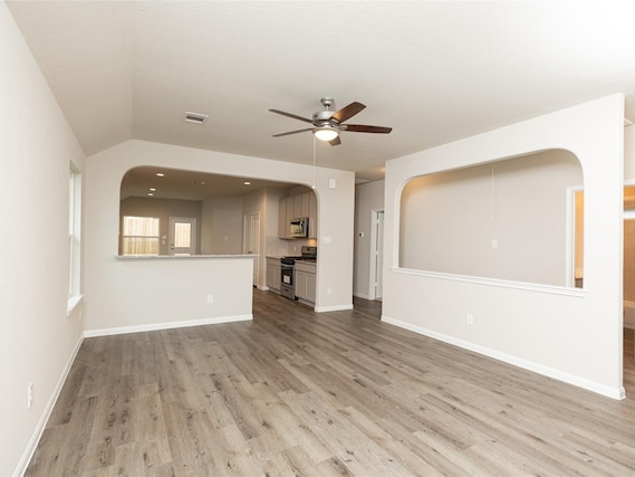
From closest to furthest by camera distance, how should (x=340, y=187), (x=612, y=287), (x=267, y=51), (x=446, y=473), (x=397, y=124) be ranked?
(x=446, y=473) < (x=267, y=51) < (x=612, y=287) < (x=397, y=124) < (x=340, y=187)

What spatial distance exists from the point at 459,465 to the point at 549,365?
200 centimetres

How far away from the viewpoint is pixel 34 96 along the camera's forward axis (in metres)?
1.96

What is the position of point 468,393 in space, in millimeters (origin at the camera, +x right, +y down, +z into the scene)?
(1290, 1329, 2955)

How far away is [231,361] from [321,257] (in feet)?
9.39

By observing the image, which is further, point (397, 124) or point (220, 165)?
point (220, 165)

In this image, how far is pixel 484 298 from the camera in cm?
404

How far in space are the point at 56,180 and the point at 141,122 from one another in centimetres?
143

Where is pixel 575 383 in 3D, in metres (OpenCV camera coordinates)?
(2.37, 1.33, 3.18)

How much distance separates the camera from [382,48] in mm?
2289

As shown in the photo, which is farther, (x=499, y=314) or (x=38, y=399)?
(x=499, y=314)

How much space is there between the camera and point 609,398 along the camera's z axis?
2.93 metres

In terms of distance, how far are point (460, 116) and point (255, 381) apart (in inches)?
129

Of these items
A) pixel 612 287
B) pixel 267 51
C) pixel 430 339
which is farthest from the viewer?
pixel 430 339

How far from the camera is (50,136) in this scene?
2376 millimetres

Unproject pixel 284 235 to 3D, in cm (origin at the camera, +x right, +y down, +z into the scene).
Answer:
(-82, -8, 838)

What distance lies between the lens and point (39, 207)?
2.12 metres

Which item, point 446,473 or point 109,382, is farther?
point 109,382

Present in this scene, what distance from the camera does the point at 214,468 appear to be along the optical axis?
193 cm

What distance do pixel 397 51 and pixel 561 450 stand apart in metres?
2.79

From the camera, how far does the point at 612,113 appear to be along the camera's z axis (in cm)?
298

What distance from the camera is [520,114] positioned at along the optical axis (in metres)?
3.44

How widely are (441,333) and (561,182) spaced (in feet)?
7.81
